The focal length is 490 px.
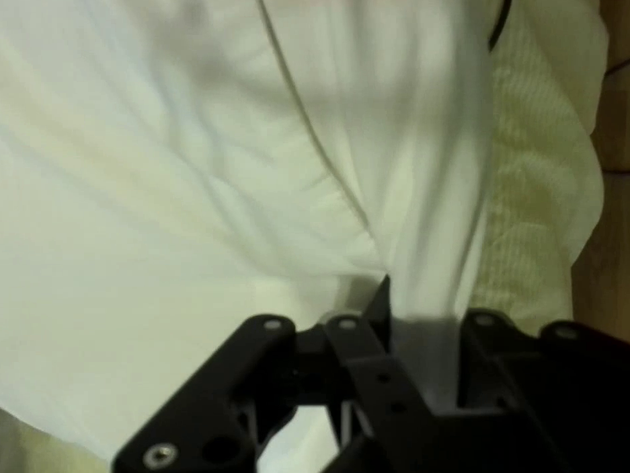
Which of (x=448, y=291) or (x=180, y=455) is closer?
(x=180, y=455)

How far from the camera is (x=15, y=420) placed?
705 mm

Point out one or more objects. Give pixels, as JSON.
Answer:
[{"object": "white pillow", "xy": [126, 198]}]

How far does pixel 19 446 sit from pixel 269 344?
30.91 inches

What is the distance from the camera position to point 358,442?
88 mm

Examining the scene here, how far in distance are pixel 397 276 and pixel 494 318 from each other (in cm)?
2.9

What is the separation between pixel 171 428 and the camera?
3.51 inches

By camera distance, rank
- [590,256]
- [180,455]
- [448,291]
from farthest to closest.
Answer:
[590,256] > [448,291] > [180,455]

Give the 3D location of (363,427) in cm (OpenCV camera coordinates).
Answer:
(0.9, 3.5, 9.1)

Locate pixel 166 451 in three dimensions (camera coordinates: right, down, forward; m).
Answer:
(-0.025, 0.037, 0.084)

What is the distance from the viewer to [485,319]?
0.416 feet

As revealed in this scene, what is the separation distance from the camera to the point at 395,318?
5.21 inches

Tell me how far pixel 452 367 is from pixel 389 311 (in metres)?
0.02

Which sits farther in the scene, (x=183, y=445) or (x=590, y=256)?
(x=590, y=256)

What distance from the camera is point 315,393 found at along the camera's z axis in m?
0.12

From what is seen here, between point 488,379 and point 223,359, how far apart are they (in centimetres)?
5.8

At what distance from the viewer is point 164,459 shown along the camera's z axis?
8.3cm

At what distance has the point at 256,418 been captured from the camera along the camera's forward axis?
9.3 cm
